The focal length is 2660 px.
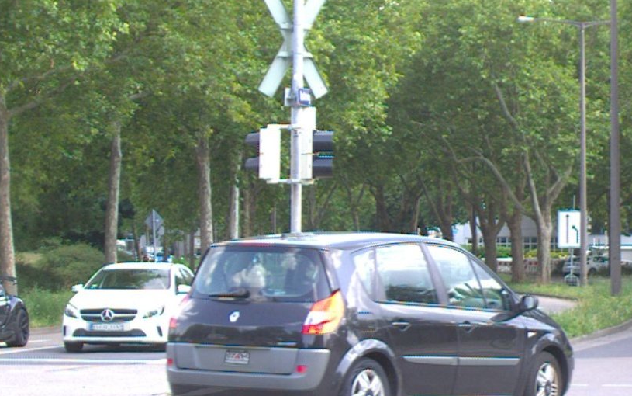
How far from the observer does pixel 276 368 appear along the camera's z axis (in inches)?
787

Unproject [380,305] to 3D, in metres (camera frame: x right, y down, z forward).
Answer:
(0.49, 0.82, 20.49)

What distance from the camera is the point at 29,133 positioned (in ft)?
211

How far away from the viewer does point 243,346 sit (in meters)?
20.3

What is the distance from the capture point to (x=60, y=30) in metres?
54.3

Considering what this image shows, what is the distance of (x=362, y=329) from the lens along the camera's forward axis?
20.4 m

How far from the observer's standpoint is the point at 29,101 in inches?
2534

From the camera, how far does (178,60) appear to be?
6504cm

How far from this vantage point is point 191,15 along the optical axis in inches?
2502

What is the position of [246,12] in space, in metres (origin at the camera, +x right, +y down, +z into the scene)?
(-1.66, -4.44, 64.29)

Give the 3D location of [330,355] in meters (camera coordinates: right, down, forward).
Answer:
(0.11, 1.19, 20.19)

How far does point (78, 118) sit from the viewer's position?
218 ft
